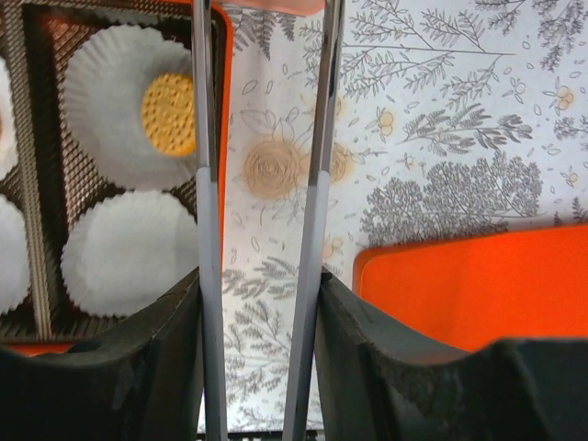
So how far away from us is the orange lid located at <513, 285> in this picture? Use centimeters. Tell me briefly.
The orange lid located at <513, 285> is at a depth of 36.1 centimeters.
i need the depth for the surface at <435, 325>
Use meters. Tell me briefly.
The surface at <435, 325> sits 0.355 meters from the camera.
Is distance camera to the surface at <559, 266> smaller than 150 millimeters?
nope
